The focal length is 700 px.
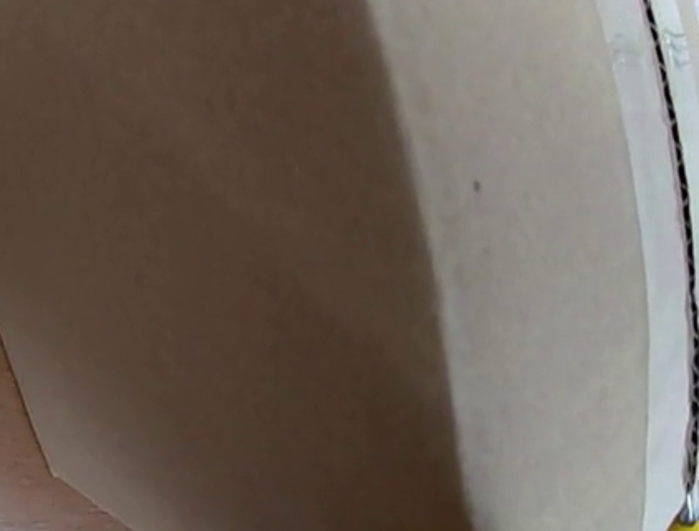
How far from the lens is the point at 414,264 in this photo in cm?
7.1

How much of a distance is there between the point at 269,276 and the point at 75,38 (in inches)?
2.01

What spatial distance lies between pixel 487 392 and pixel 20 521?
6.76 inches

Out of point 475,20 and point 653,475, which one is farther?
point 653,475

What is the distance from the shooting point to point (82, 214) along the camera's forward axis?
0.118 meters

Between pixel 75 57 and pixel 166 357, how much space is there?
51 mm

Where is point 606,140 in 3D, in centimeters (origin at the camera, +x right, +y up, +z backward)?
(3.7, 1.7, -9.2)

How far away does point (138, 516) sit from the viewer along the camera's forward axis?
0.487 ft

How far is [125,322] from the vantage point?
11.9cm

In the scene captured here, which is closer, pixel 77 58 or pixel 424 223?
pixel 424 223

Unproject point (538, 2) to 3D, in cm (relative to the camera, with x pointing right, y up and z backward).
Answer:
(2.5, 3.2, -8.0)

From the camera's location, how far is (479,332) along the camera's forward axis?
73mm

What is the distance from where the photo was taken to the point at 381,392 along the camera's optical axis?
0.079 m

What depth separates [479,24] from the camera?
2.82 inches

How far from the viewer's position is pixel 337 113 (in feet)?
0.230

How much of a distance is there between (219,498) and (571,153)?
0.262 feet

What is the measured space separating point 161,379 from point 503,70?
76 mm

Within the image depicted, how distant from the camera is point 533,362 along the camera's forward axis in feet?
0.264

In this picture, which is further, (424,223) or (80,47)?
(80,47)

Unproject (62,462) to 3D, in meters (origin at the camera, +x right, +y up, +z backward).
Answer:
(-0.079, -0.056, -0.179)

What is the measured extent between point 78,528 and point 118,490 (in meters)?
0.068
